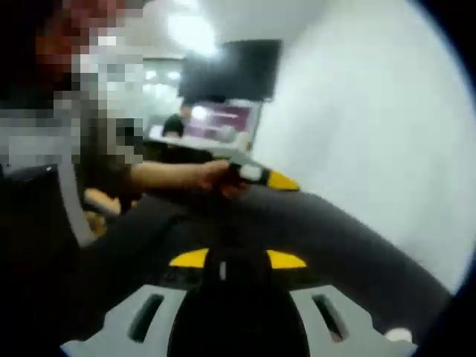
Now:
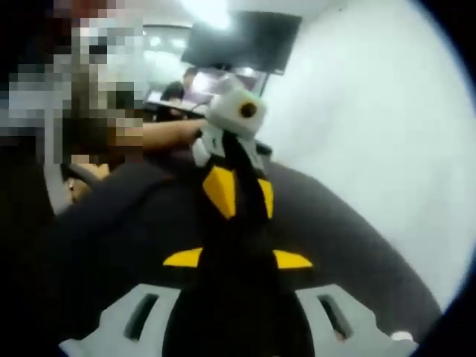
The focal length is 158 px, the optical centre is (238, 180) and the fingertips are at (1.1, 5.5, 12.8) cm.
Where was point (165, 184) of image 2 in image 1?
[183, 218]
